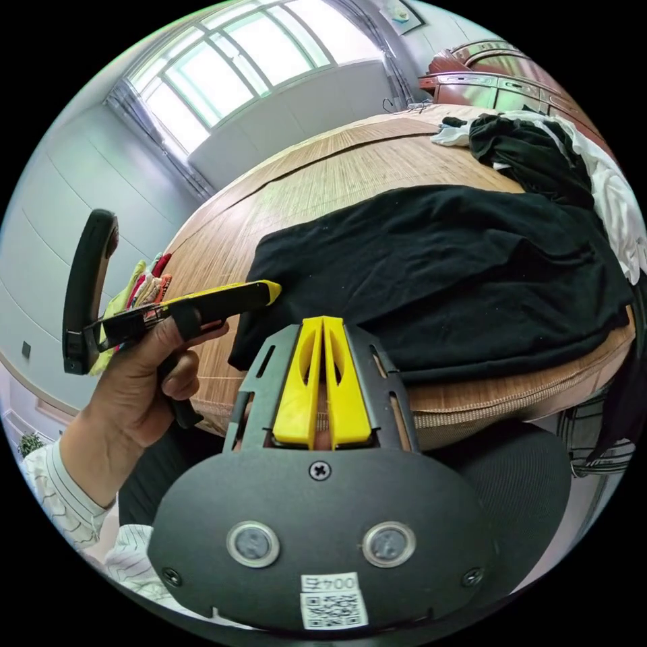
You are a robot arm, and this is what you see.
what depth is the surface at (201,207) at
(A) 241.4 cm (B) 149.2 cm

B

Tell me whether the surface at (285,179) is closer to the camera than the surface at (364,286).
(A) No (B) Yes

A

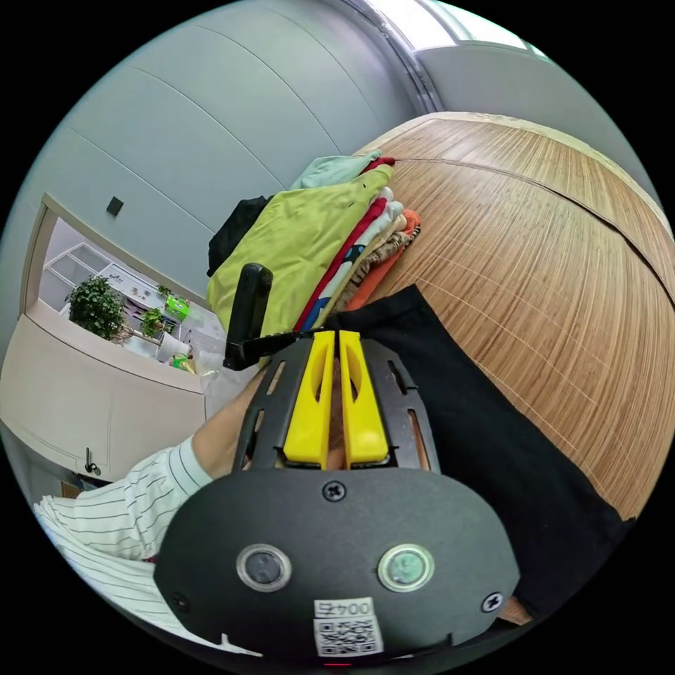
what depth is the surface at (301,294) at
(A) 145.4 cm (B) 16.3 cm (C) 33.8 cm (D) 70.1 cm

C

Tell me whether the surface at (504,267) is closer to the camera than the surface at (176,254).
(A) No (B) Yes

B

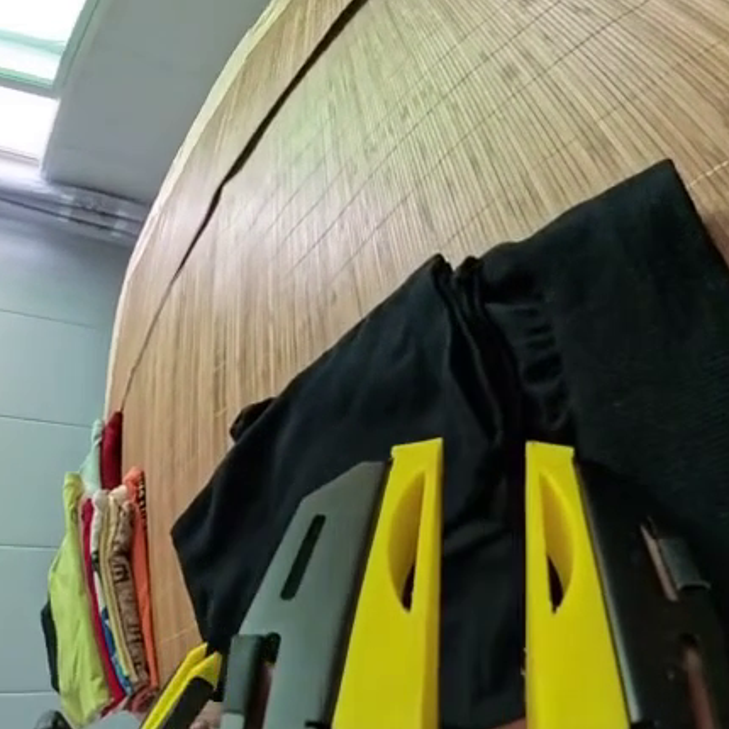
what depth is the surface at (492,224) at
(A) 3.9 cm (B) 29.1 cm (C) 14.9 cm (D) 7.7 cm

B

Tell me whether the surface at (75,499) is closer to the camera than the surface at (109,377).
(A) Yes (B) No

A

